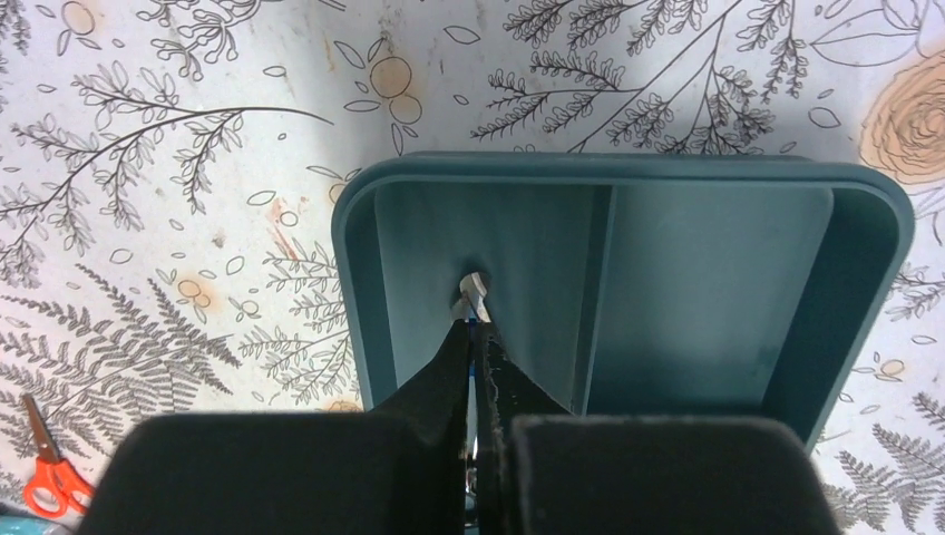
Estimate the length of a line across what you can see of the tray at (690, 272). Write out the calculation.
Physical size ≈ 15.5 cm
Edge pixels: (338, 260), (878, 309)
Size in pixels = √((878 - 338)² + (309 - 260)²) = 542 px
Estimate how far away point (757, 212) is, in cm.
15.1
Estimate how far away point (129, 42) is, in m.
0.143
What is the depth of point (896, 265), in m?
0.127
